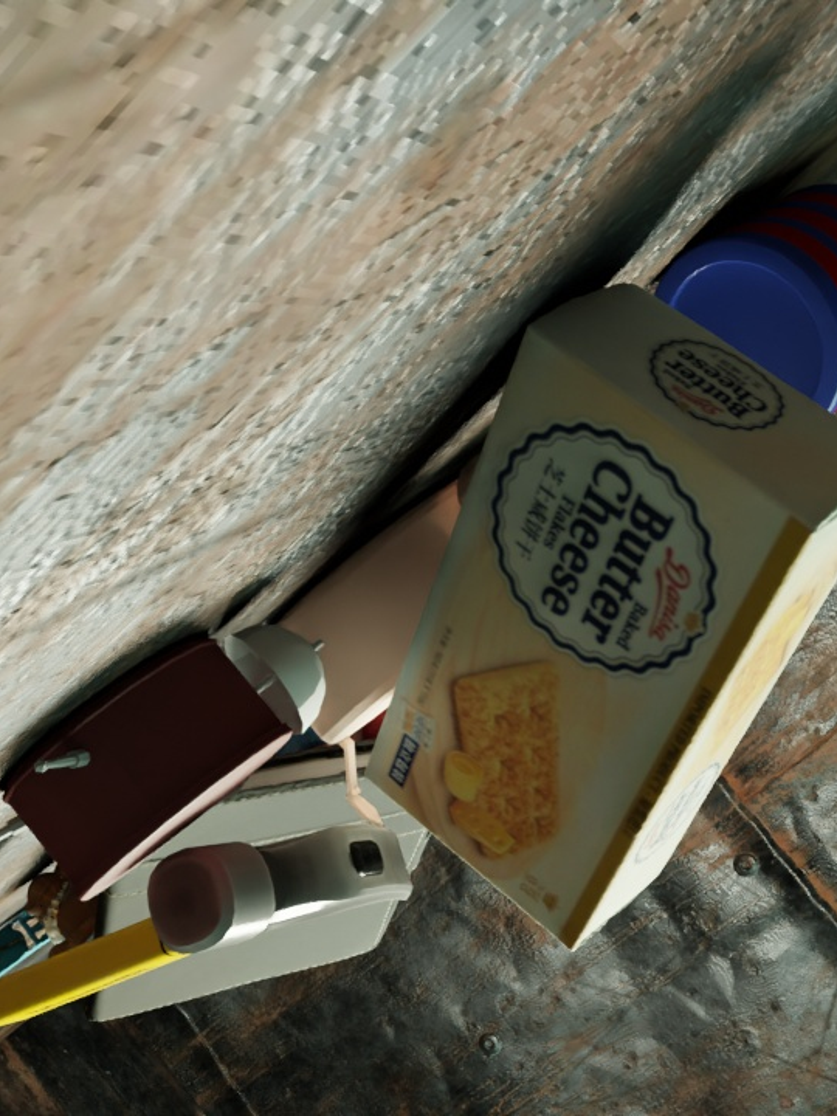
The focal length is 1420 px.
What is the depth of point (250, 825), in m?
0.686
